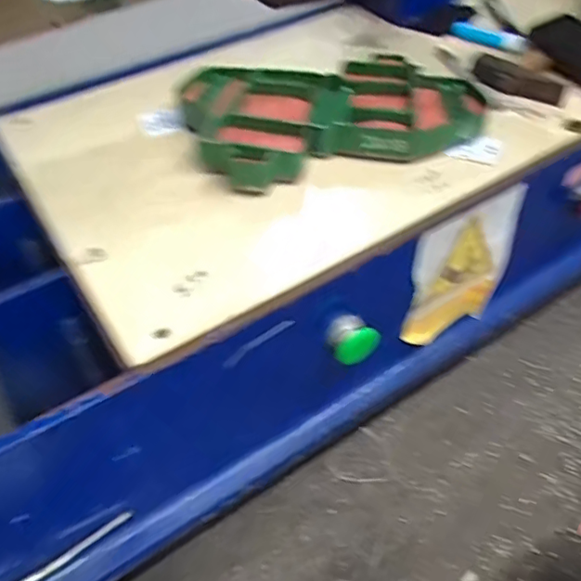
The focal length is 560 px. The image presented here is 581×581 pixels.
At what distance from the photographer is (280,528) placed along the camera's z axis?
0.62 metres

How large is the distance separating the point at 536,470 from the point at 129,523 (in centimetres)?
45.5

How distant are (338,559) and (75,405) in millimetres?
360

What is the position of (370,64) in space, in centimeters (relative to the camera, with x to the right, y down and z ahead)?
(8.5, -23.8, 59.2)

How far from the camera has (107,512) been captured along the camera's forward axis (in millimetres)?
487

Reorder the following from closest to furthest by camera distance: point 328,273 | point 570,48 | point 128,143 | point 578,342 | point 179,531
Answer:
point 328,273 < point 179,531 < point 128,143 < point 570,48 < point 578,342

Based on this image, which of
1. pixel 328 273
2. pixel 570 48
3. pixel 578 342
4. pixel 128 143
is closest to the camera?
pixel 328 273

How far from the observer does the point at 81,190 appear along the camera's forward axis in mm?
550

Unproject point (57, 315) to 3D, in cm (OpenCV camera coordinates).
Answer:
(-22.0, 2.3, 52.9)

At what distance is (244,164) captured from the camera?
1.681 ft

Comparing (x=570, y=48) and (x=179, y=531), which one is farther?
(x=570, y=48)

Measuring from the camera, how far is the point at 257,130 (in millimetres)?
540

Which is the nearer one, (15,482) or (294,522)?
(15,482)

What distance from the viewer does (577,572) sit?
22.95 inches

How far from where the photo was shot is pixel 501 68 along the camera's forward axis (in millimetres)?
597

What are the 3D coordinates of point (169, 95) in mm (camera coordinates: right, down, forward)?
(-128, -206, 593)

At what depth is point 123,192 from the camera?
550mm

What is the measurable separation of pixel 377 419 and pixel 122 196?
0.40 metres

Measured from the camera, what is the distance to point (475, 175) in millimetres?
535

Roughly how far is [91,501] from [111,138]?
358 millimetres

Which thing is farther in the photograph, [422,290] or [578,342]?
[578,342]

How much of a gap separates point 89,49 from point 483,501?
3.659ft

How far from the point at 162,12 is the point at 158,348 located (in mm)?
888
